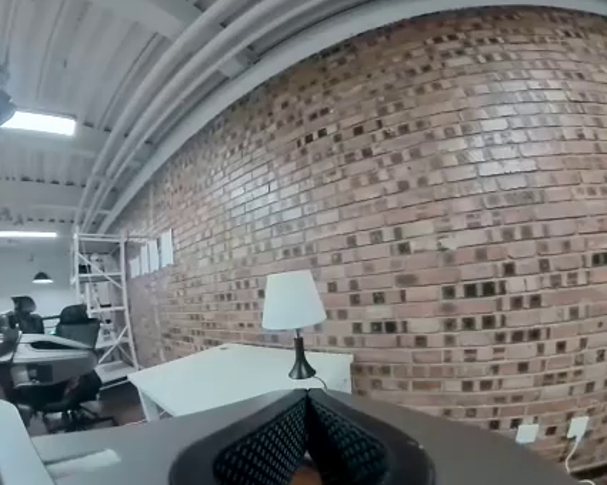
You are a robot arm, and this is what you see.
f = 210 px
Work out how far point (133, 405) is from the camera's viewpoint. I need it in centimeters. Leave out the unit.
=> 143.7
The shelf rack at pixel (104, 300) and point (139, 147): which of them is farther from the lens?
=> shelf rack at pixel (104, 300)
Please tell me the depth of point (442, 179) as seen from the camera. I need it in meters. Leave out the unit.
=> 0.736
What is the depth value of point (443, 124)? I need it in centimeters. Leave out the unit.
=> 74.8
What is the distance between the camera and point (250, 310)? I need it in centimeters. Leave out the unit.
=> 112.7
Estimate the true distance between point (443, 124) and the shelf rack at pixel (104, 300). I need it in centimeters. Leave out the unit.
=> 408.3
